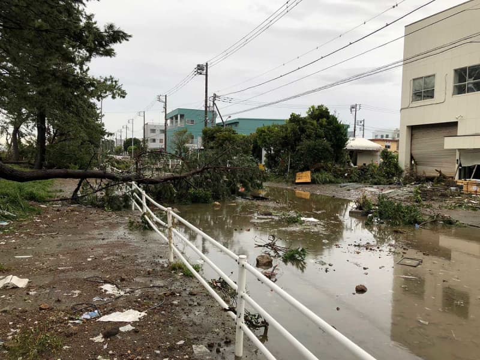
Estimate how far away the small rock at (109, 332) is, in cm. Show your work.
Edges: (102, 335), (119, 329)
Real size ≈ 17.7 cm
Size in pixels = √((119 - 102)² + (335 - 329)²) = 18 px
Focal length ≈ 370 px
Distance from the camera = focal length · real size / size in pixels = 370 · 17.7 / 18 = 363.8 cm
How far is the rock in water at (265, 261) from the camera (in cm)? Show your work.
Edges: (255, 260), (273, 260)
Real size ≈ 32.3 cm
Size in pixels = 273 - 255 = 18 px
Distance from the camera = focal length · real size / size in pixels = 370 · 32.3 / 18 = 663.9 cm
